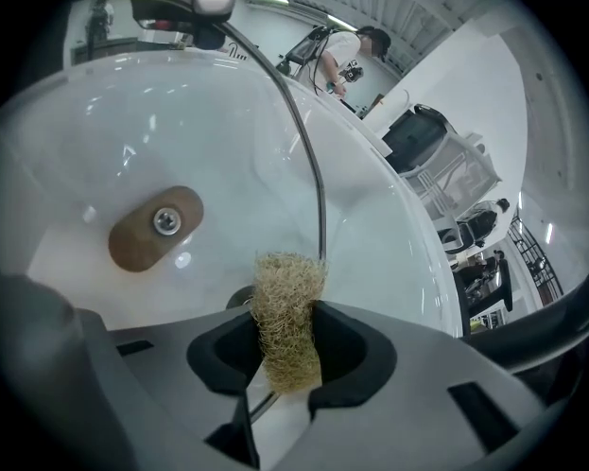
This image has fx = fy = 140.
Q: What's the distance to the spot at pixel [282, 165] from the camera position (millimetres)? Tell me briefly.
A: The z-distance from the camera to the spot at pixel [282, 165] is 214 millimetres.
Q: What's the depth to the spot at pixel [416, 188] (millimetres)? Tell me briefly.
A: The distance between the lens and the spot at pixel [416, 188] is 705 millimetres.
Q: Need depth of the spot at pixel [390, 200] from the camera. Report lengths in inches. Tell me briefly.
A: The spot at pixel [390, 200] lies at roughly 7.3 inches from the camera.
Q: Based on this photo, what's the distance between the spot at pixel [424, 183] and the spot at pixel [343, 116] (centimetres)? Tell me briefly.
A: Going straight from the spot at pixel [424, 183] to the spot at pixel [343, 116] covers 63.2 centimetres.
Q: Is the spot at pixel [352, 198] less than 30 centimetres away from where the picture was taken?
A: Yep.
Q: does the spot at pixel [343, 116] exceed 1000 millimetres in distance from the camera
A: Nope.
